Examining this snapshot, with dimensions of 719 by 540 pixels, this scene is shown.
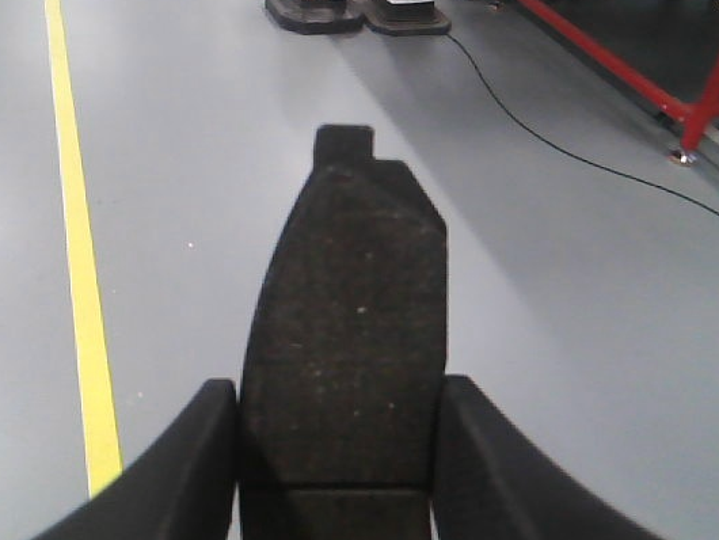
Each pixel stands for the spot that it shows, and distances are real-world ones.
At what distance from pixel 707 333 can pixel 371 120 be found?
45.85 inches

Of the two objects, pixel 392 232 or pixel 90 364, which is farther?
pixel 90 364

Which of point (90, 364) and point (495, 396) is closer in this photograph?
point (90, 364)

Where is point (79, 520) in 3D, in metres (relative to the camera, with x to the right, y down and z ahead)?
(-0.033, 0.030, 0.080)

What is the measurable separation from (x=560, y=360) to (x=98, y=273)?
3.535 feet

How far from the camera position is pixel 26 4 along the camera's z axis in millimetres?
2548

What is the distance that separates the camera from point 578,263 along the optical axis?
1.818 m

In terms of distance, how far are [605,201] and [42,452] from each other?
166.3 centimetres

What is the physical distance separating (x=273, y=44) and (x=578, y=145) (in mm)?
1208

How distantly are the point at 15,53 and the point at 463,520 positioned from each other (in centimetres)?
257.2

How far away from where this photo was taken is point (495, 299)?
65.78 inches

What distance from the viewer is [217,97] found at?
7.283 feet

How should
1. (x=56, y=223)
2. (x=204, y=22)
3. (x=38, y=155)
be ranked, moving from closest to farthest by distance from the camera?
(x=56, y=223) < (x=38, y=155) < (x=204, y=22)

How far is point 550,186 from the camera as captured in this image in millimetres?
2084

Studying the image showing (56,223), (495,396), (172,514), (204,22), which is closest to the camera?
(172,514)

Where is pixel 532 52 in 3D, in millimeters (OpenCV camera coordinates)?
(731, -923, 2850)

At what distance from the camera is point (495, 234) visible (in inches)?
73.70

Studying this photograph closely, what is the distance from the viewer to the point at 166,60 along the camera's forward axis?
2.357m

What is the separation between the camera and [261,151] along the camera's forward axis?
2.011 m

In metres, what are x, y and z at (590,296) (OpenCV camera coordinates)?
(0.584, 0.067, 1.722)

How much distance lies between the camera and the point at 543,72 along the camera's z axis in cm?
270.6

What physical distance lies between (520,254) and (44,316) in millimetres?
1183
